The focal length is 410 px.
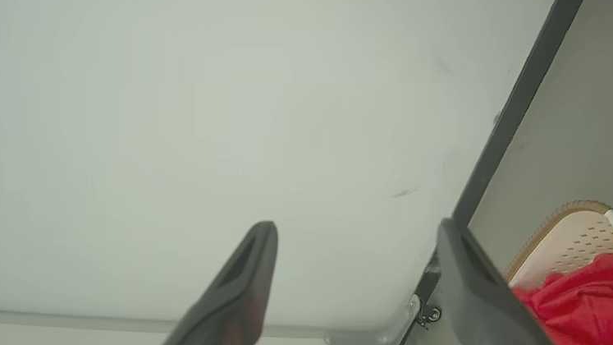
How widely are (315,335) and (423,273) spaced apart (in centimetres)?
32.0

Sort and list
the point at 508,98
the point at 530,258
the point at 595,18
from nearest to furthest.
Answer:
the point at 530,258 < the point at 595,18 < the point at 508,98

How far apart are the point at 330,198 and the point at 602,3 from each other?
539 mm

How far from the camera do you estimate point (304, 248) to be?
867 mm

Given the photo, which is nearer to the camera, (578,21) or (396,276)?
(578,21)

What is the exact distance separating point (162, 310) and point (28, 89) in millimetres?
538

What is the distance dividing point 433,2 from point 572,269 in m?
0.42

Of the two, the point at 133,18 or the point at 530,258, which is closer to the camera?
the point at 530,258

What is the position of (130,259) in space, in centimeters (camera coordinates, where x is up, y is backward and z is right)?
(-18.1, -84.4, -36.3)

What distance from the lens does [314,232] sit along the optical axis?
2.772 feet

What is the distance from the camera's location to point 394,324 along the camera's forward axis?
0.97 m

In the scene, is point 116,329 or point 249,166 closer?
point 249,166

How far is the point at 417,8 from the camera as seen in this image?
0.62m

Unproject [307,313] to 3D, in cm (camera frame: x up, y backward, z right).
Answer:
(-35.3, -98.5, 0.3)

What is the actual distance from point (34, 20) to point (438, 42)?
586 mm

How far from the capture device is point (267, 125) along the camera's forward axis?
0.71 m

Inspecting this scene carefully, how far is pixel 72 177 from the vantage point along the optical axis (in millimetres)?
734

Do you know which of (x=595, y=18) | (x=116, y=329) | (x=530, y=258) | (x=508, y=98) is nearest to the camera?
(x=530, y=258)

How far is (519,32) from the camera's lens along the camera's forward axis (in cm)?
64.9

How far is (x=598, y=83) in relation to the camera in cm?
57.2

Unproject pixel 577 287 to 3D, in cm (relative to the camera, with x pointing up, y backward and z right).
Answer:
(-12.6, -41.3, 30.0)

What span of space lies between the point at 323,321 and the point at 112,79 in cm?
71.7

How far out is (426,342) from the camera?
0.97m
